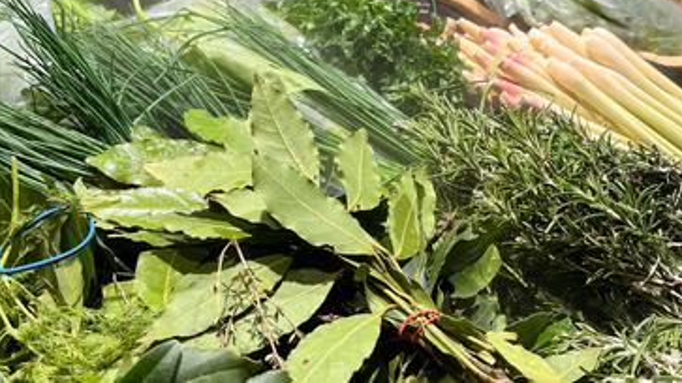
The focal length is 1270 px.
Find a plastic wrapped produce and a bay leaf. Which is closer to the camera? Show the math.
Plastic wrapped produce: at (634, 12), depth ≈ 138.7 cm
Bay leaf: at (279, 310), depth ≈ 78.2 cm
Compare the depths: 78.2 < 138.7
Answer: bay leaf
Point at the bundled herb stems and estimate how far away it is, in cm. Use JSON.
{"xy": [626, 104], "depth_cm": 112.2}
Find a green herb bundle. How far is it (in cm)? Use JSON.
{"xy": [376, 42], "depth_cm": 109.1}
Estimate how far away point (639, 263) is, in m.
0.84
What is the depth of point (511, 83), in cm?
114.6
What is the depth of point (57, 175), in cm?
86.8
